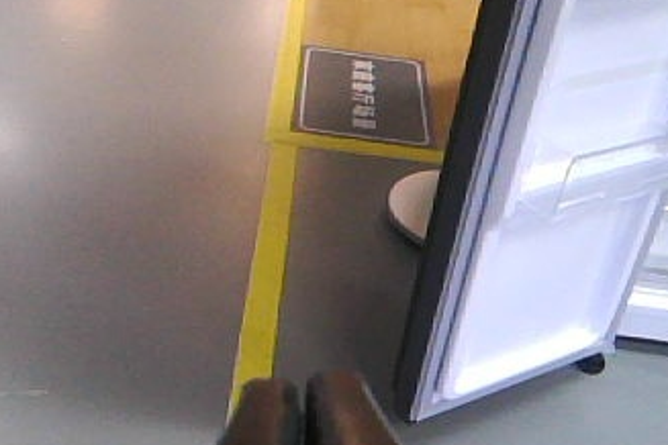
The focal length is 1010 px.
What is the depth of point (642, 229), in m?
1.369
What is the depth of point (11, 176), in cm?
182.5
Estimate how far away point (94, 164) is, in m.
1.890
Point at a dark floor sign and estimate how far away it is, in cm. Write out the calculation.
Location: (356, 94)
Edge pixels: (300, 87), (426, 103)
Size in the image = √((426 - 300)² + (103 - 87)²) = 127 px
Physical size ≈ 28.5 cm
Depth = focal length × physical size / size in the image = 1010 × 28.5 / 127 = 226.7 cm
